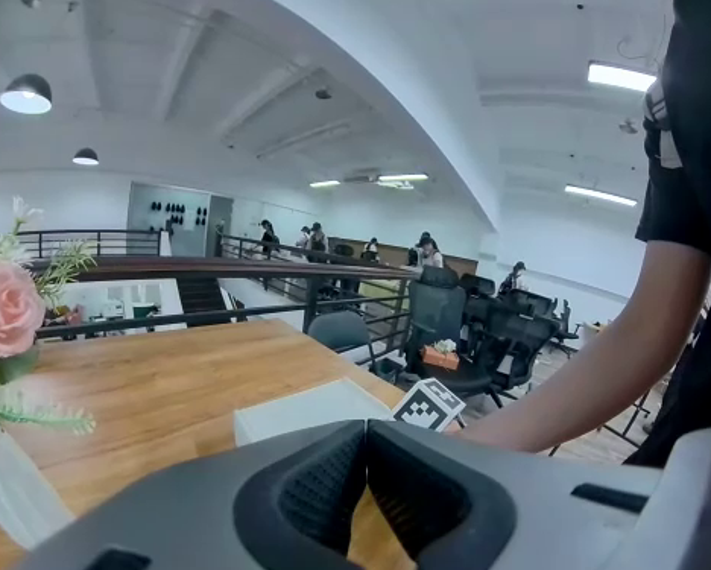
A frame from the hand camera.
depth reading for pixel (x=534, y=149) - 3.27m
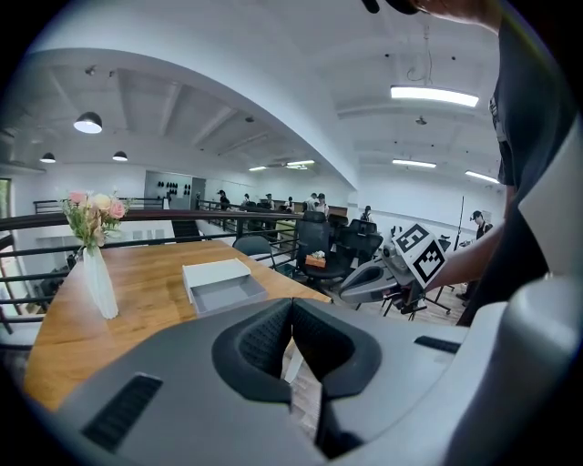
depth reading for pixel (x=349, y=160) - 4.00m
